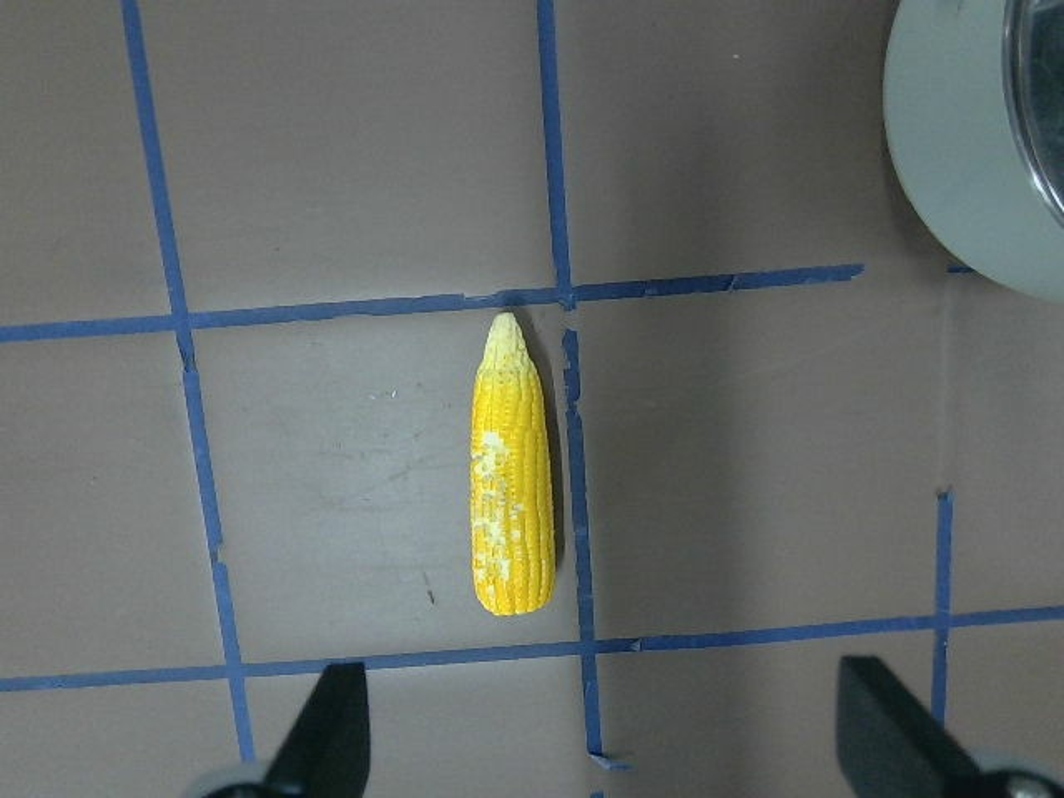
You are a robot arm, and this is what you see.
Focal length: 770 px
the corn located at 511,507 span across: 4.8cm
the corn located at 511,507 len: 18.7cm
